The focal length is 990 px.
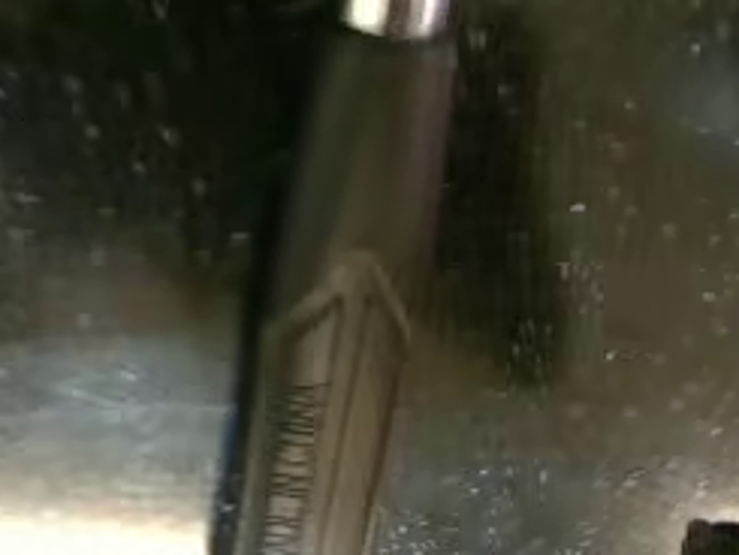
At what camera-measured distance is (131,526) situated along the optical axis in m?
0.121

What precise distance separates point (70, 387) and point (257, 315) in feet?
0.077

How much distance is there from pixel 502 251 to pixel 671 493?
0.140ft

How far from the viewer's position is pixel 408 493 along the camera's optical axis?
127 millimetres

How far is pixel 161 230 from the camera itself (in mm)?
105

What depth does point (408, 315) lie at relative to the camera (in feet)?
0.359

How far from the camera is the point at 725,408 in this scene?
0.424ft

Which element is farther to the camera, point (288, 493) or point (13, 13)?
point (288, 493)

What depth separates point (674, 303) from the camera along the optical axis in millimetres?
121

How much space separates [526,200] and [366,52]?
2.7 centimetres

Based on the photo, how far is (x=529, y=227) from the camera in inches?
4.47

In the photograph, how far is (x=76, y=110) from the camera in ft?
0.322

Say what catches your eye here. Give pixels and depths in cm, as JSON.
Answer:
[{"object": "grey ribbed handle", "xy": [315, 396], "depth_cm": 10.9}]

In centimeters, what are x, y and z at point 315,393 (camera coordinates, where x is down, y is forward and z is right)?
(1.3, 10.9, -0.6)

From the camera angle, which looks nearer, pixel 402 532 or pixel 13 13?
pixel 13 13

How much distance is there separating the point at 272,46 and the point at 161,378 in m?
0.040

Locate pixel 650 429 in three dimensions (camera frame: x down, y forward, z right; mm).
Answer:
(19, 129, 34)

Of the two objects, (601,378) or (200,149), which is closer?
(200,149)
